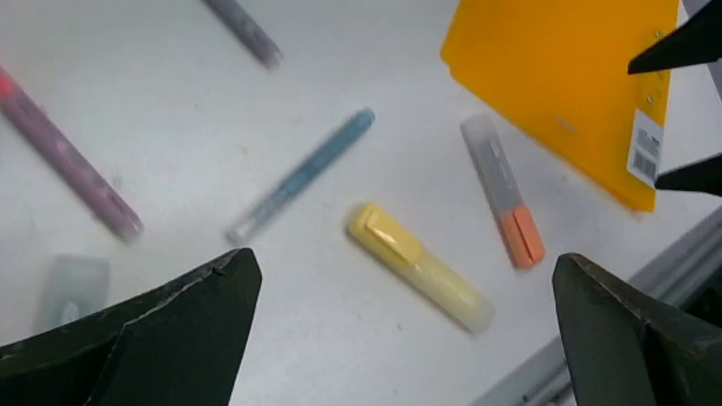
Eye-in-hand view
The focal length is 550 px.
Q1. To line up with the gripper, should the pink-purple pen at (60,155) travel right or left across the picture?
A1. right

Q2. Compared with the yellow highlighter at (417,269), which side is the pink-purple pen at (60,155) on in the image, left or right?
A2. left

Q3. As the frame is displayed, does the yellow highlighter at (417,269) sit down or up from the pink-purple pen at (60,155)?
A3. down

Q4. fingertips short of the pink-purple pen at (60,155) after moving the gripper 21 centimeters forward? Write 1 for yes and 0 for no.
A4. 0

